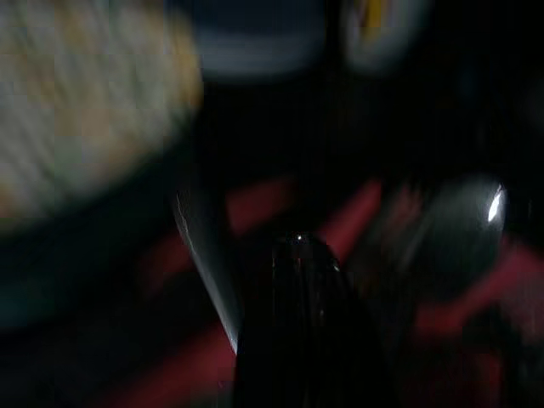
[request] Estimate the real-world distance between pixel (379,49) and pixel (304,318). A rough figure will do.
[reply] 0.33 metres
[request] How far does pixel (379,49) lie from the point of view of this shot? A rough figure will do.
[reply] 0.33 metres
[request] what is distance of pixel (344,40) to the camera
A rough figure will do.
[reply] 0.34 metres
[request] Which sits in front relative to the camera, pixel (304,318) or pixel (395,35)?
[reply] pixel (304,318)
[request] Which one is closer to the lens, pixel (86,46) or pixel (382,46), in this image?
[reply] pixel (86,46)
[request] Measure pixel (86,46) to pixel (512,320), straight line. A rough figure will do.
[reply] 0.22 metres
